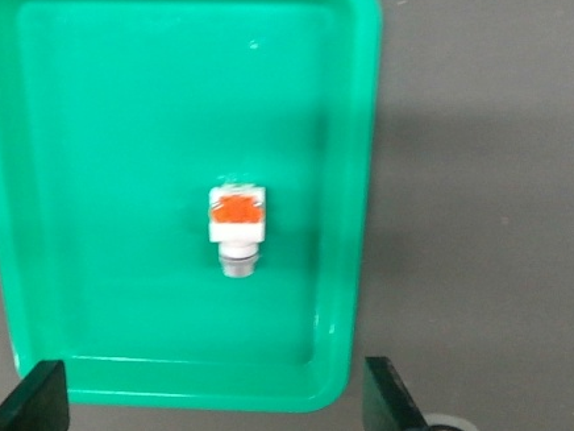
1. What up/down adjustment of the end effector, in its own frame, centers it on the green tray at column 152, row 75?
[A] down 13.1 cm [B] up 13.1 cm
B
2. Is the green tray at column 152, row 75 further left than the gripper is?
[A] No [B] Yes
B
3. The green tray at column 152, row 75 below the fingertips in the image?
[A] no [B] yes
A
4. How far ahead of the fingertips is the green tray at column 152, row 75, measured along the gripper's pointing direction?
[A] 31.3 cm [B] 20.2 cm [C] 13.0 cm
B
